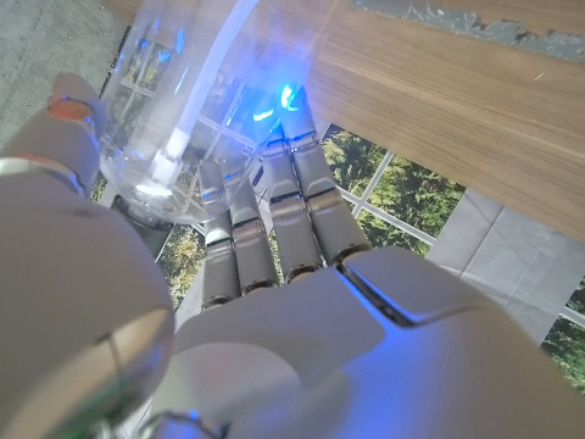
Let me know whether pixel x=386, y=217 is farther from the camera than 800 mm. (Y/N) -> N
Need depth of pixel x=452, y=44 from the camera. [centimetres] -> 23.8 cm
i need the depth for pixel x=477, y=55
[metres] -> 0.236 m
